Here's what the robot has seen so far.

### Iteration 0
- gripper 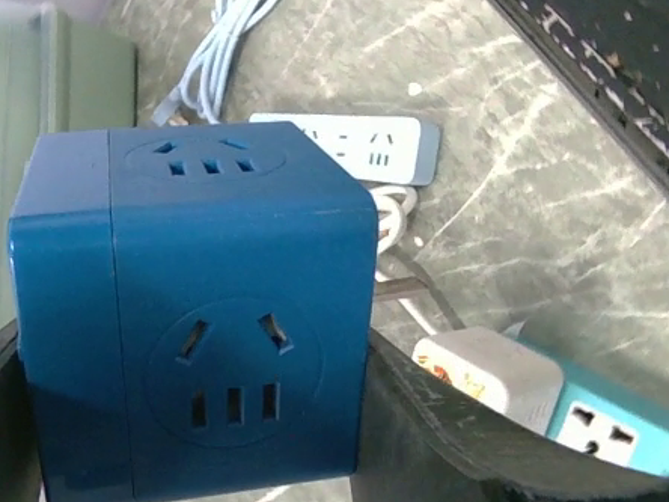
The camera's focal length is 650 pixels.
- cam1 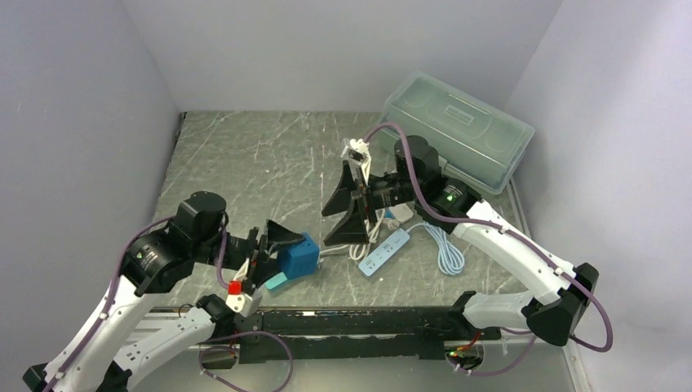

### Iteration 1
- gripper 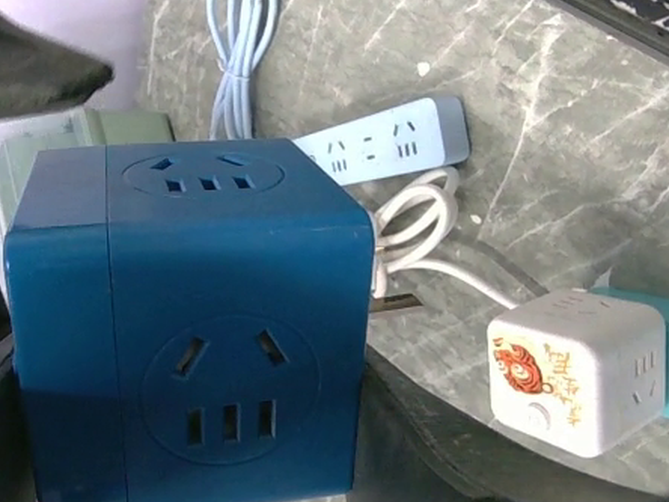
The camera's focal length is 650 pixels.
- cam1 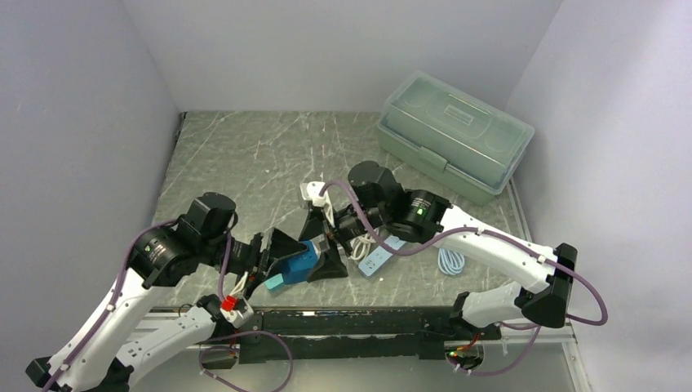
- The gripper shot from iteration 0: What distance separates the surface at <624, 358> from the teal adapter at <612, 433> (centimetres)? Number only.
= 4.7
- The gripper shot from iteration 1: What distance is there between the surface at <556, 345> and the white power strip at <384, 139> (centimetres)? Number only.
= 20.0
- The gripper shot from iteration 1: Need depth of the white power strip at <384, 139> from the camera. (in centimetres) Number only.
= 45.4
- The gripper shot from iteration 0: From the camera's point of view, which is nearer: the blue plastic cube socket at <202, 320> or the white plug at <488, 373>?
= blue plastic cube socket
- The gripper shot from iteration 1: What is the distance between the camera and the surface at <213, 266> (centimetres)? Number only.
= 10.0
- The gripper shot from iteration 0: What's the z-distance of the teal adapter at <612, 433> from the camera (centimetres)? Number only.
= 35.1
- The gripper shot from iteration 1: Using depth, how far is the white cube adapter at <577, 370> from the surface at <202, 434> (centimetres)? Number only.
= 23.0
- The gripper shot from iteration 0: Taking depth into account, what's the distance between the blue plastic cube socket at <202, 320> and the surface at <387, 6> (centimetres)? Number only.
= 43.2
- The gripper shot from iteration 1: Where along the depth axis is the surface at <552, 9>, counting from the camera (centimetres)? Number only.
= 37.5
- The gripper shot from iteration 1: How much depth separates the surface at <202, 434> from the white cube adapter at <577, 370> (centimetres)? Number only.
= 19.1
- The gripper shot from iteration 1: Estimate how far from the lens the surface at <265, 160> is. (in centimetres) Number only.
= 12.7
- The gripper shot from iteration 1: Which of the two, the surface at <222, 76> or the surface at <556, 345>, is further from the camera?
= surface at <222, 76>
